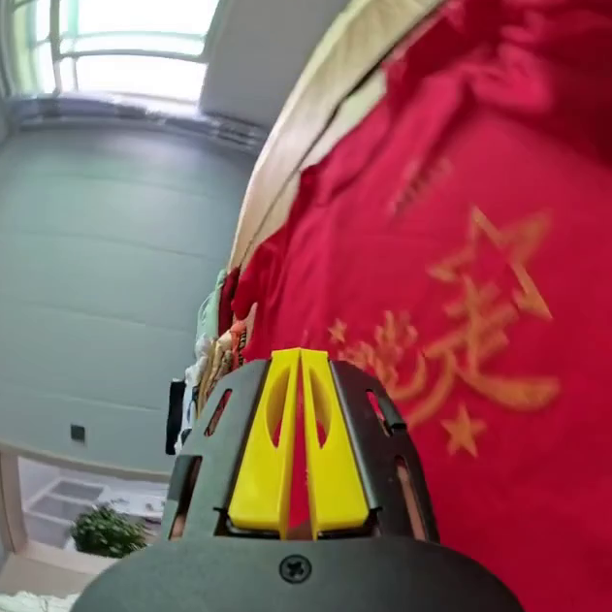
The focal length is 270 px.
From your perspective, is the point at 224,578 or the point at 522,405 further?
the point at 522,405

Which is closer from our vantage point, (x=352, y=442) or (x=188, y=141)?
(x=352, y=442)

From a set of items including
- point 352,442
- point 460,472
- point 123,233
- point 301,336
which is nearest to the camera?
point 352,442

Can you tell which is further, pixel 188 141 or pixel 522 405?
pixel 188 141

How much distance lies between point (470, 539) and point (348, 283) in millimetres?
217

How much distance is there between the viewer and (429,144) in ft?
0.63

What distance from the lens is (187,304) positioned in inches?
74.08

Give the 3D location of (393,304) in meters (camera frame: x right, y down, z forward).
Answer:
(0.062, -0.003, 0.190)

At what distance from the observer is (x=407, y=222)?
0.20 metres

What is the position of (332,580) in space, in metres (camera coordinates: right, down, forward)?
(0.005, 0.049, 0.032)

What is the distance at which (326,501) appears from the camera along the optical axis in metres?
0.06

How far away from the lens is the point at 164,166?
6.768ft

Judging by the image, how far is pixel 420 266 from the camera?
17.4 centimetres

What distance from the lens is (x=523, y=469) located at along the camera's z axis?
0.252 feet

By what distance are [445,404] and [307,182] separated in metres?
0.41

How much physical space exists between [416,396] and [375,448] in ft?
0.29

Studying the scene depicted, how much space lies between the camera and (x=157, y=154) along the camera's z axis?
2.06 metres

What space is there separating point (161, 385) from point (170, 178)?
66.06 inches

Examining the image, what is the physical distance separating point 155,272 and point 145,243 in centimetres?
25.1

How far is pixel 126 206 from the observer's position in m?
1.88

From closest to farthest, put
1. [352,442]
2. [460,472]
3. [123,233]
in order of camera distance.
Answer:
[352,442]
[460,472]
[123,233]

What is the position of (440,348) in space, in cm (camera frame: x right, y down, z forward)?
(7.6, 2.1, 14.0)

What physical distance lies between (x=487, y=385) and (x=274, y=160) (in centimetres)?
101.4
